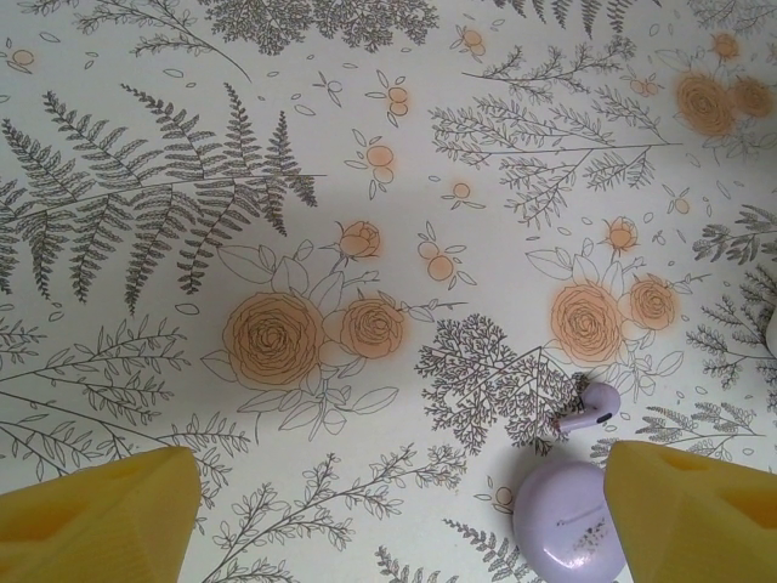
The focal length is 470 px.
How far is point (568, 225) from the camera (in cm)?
24.2
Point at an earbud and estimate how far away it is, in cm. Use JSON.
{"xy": [591, 409], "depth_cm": 20.8}
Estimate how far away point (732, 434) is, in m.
0.233
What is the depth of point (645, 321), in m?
0.238
